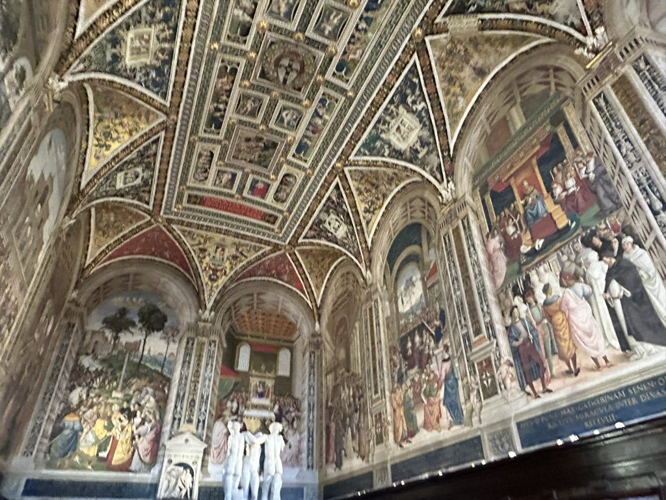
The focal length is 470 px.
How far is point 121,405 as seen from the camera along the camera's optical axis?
12438mm

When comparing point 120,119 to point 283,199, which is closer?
point 120,119

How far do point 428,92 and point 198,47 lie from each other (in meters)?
4.40

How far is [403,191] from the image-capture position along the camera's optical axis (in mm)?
11016

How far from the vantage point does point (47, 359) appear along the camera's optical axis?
11648 millimetres

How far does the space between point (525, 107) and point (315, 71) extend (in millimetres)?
3984

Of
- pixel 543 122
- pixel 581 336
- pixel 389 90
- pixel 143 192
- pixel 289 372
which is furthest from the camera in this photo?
pixel 289 372

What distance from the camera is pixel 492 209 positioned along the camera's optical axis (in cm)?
838

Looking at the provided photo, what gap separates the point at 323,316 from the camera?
14.6 metres

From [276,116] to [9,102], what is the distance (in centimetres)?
509

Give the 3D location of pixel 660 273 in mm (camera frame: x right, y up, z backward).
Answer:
(3586, -260, -5102)

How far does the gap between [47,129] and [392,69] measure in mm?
6140

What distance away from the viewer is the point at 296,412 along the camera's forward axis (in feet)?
45.2

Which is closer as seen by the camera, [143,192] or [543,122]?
[543,122]

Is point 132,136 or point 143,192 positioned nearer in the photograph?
point 132,136

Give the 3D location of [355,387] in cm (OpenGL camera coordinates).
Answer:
(56, -346, -1170)

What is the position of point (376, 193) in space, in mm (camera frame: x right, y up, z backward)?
(1083, 1404, -11492)

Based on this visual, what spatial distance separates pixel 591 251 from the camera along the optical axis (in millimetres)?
6082

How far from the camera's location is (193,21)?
26.5 feet

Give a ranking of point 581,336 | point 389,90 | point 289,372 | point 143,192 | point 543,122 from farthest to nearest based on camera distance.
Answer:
point 289,372
point 143,192
point 389,90
point 543,122
point 581,336

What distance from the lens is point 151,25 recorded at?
7922 mm

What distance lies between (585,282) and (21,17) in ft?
26.7

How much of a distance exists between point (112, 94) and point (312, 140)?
164 inches
